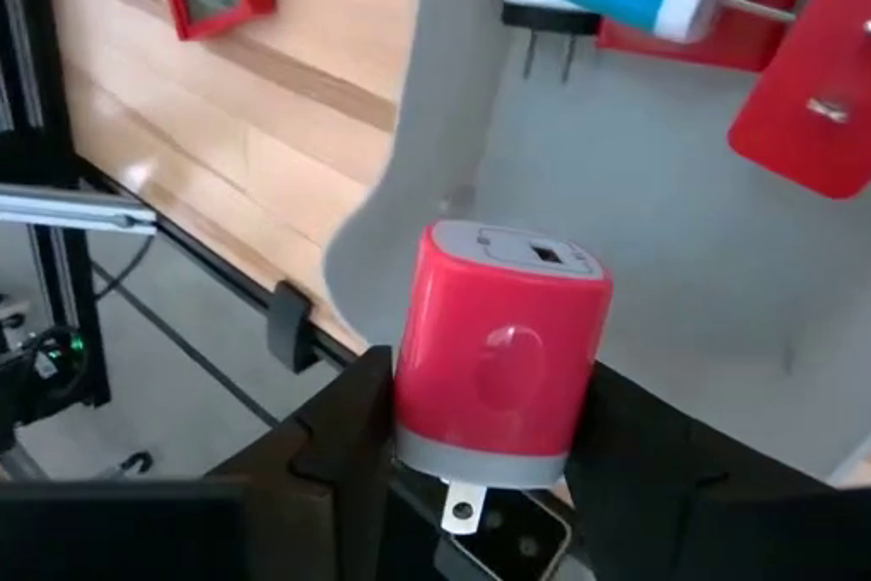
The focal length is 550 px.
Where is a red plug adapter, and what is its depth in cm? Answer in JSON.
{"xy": [497, 354], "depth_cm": 8.0}
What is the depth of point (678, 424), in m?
0.072
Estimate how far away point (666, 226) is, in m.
0.184
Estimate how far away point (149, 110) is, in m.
0.353
